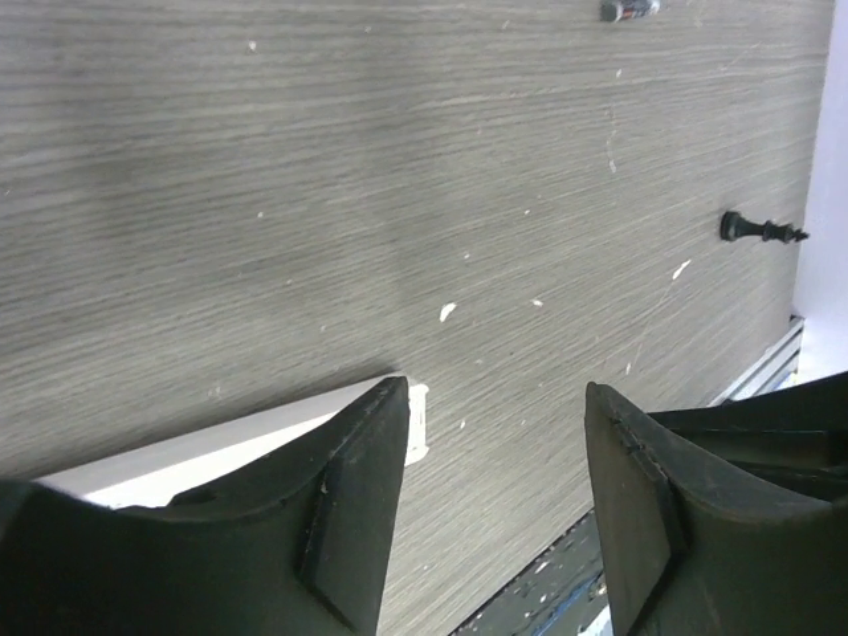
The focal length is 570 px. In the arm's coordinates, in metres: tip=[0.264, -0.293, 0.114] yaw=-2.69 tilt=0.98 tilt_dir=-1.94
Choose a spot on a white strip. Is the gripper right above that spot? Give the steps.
White strip: pixel (143, 476)
Spot straight below the gripper: (300, 321)
Error right in the picture ≈ -0.063 m
Error up in the picture ≈ -0.031 m
Picture right, in the arm's axes = (cos(yaw), sin(yaw)) = (cos(-2.69), sin(-2.69)) = (-0.900, -0.436)
Picture up, in the arm's axes = (-sin(yaw), cos(yaw)) = (0.436, -0.900)
Move = error right × picture right + error up × picture up = -0.063 × (-0.900, -0.436) + (-0.031) × (0.436, -0.900) = (0.043, 0.055) m
Goal = tip + move = (0.264, -0.293) + (0.043, 0.055) = (0.307, -0.238) m
Length of the move = √(0.043² + 0.055²) = 0.070 m
Lined up (within 0.02 m)? 0.070 ≥ 0.02, so no
